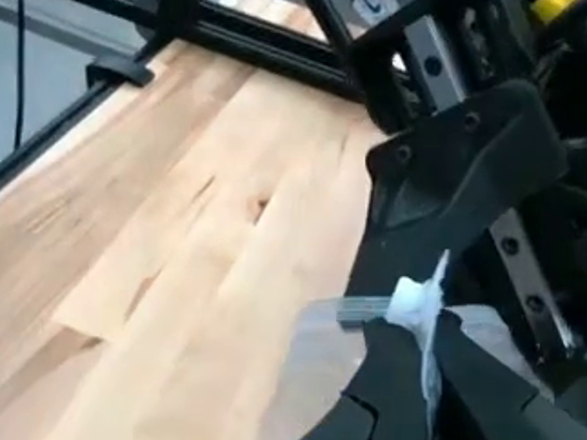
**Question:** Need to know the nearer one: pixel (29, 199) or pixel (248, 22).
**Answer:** Pixel (29, 199).

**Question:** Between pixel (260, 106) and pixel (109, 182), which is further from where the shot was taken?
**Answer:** Pixel (260, 106).

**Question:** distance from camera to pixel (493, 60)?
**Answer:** 17.7 cm.

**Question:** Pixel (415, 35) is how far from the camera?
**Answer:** 18.4 cm.

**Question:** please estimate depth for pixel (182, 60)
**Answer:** 67.0 cm.

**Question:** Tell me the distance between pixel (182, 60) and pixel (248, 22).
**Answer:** 9.8 cm.

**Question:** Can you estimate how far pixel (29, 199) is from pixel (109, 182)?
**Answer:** 6.1 cm.

